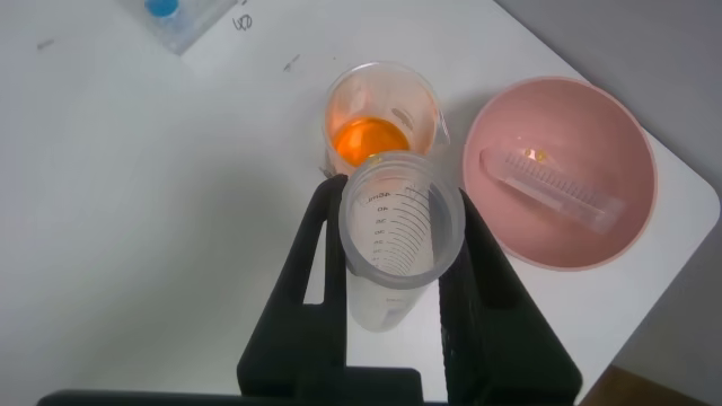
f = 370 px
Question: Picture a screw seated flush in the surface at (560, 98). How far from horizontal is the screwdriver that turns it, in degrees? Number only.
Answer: 22

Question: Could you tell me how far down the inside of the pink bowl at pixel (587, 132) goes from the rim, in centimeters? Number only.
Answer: 6.8

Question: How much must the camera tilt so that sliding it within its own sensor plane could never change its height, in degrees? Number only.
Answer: 9

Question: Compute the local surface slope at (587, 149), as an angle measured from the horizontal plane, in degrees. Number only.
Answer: 62

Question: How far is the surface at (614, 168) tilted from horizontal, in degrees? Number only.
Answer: 71

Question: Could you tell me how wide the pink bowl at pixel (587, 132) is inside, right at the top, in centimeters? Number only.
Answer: 13.6

